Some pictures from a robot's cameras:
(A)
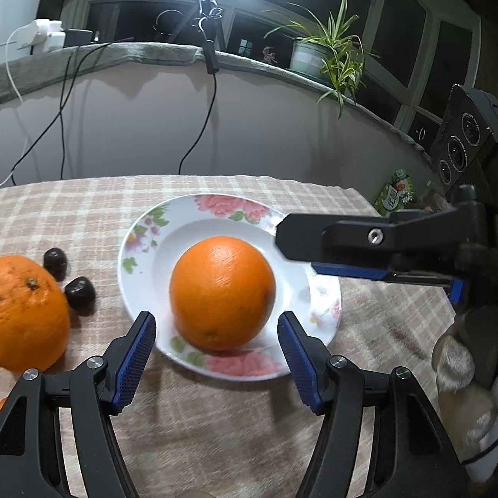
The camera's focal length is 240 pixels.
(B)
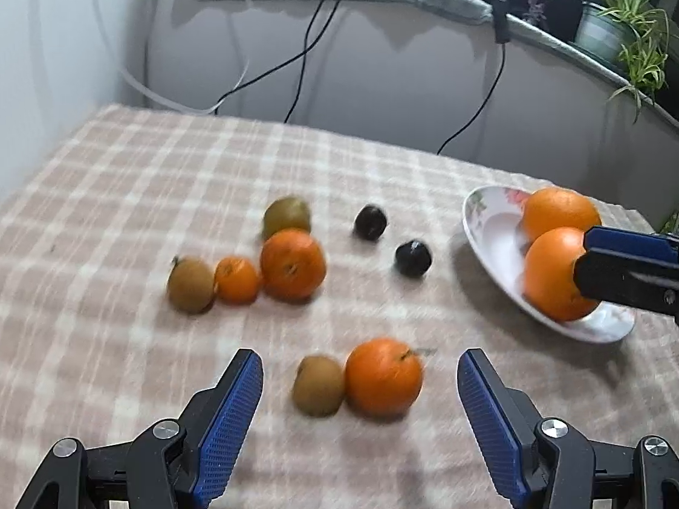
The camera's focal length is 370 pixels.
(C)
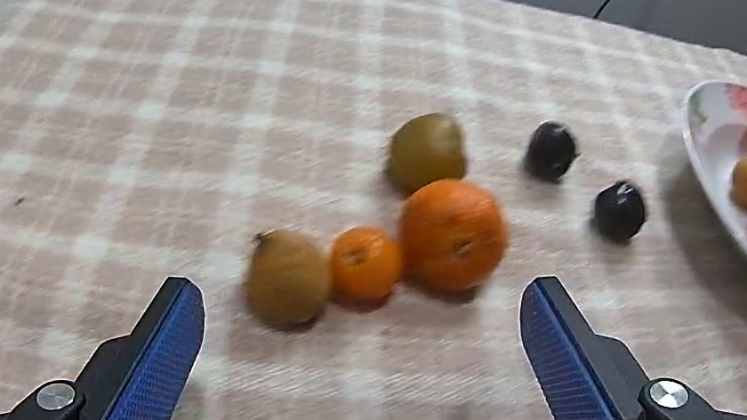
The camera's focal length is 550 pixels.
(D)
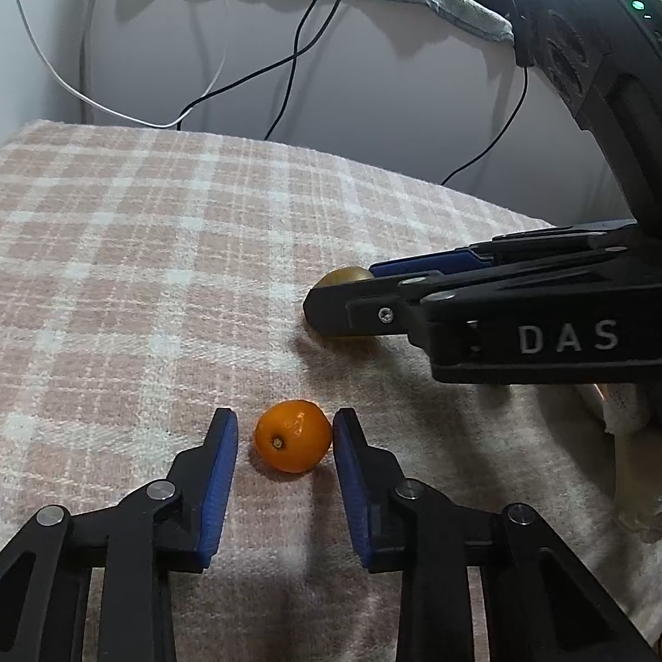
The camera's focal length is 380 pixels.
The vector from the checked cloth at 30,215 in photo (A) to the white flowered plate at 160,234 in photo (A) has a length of 16.7 cm.
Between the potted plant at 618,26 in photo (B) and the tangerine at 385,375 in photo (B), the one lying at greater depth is the potted plant.
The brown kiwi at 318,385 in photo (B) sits 15.8 cm from the camera.
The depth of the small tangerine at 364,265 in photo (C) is 17.0 cm.
